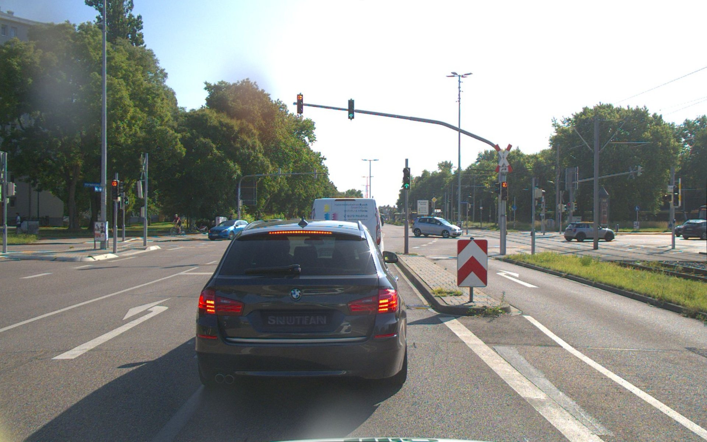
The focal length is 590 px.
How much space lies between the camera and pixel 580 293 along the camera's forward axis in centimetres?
1247

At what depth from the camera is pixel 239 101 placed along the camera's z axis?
6297cm

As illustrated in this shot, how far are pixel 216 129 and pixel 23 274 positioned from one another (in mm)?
41209

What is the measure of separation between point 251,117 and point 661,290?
5425 cm

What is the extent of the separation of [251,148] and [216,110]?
30.7 ft

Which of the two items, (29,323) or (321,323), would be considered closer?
(321,323)

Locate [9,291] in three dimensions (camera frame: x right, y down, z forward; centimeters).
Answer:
(-777, 158, 1322)

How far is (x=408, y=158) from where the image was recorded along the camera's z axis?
915 inches

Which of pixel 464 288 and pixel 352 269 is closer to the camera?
pixel 352 269

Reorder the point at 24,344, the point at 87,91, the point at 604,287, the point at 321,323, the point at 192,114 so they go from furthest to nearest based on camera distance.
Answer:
the point at 192,114 > the point at 87,91 > the point at 604,287 > the point at 24,344 > the point at 321,323

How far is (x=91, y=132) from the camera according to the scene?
4896cm

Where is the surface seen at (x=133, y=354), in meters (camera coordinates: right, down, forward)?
(-2.61, 1.50, 6.86)

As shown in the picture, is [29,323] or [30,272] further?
[30,272]

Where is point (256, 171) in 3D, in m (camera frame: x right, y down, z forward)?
(-10.19, -4.38, 58.75)

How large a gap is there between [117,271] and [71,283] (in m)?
3.40

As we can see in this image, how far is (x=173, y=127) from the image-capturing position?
5511 cm

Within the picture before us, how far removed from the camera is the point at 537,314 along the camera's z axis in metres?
9.39

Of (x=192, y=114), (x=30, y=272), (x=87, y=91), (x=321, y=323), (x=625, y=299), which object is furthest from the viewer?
(x=192, y=114)

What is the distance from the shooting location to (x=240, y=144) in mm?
57585

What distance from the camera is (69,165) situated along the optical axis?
52840mm

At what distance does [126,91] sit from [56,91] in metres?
5.42

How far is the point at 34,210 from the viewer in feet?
230

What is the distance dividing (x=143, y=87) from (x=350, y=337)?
52.9 metres
